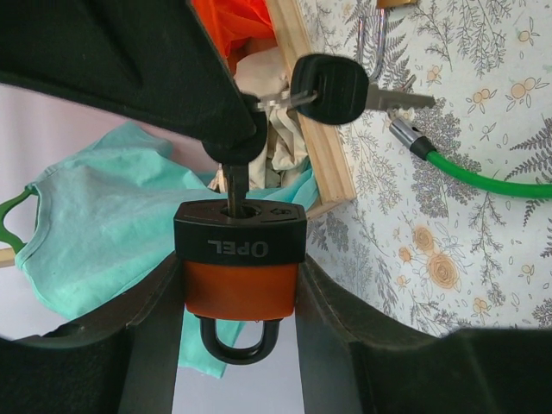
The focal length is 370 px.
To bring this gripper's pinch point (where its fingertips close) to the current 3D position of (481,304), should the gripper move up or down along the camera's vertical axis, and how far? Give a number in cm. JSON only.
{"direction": "down", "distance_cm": 7.8}

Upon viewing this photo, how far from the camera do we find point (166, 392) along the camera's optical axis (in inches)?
3.96

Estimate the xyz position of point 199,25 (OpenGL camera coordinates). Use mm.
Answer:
(-21, 50, -100)

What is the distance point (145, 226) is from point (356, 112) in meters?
0.399

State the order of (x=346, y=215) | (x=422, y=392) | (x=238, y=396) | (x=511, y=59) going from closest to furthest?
(x=422, y=392), (x=511, y=59), (x=346, y=215), (x=238, y=396)

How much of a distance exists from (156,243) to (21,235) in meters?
0.249

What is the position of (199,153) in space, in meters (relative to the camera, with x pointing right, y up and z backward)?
(-0.154, 0.107, -0.738)

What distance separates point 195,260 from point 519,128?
326 mm

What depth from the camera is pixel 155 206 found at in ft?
1.646

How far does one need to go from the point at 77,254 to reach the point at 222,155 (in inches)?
14.62

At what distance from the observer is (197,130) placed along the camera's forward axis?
4.40 inches

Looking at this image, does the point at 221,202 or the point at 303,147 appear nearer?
the point at 221,202

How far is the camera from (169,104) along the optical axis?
0.352 ft

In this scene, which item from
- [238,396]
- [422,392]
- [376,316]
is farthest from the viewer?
[238,396]

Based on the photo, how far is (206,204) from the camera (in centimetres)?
13.6

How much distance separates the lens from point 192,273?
12.7cm

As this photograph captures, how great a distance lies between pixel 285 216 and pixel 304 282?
0.078ft

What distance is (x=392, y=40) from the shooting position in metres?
0.444

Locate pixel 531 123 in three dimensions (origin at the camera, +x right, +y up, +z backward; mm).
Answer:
(213, 69, -325)

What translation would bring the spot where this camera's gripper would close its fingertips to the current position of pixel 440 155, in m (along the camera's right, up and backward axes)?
(0.184, 0.074, -0.251)

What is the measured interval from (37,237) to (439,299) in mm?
481

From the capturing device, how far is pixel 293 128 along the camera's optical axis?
569mm

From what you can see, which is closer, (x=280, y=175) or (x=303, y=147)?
(x=303, y=147)

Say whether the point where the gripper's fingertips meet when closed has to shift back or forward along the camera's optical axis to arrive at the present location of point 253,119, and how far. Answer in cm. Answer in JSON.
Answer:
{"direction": "back", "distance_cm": 3.2}

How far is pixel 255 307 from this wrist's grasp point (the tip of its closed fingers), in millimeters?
26

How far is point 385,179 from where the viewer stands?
49.1 cm

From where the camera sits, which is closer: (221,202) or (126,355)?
(126,355)
